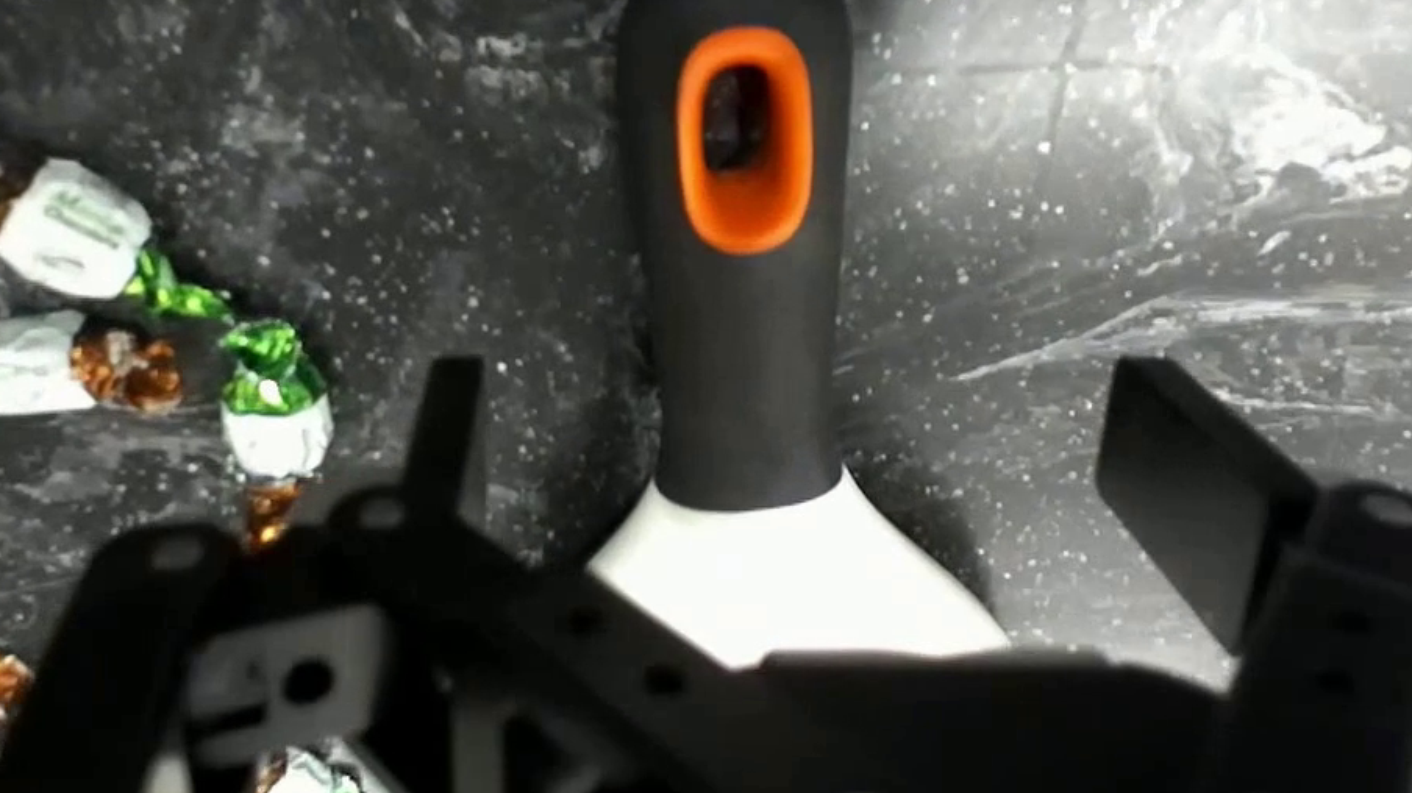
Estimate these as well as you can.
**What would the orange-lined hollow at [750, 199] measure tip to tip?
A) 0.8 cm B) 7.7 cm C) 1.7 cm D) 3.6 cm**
D

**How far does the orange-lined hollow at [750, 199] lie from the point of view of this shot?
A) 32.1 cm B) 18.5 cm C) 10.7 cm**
B

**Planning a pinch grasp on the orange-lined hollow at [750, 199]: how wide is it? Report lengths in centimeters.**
2.1 cm

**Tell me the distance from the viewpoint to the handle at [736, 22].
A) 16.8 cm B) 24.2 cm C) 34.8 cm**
A

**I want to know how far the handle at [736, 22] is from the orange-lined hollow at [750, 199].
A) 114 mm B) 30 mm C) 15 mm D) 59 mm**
B

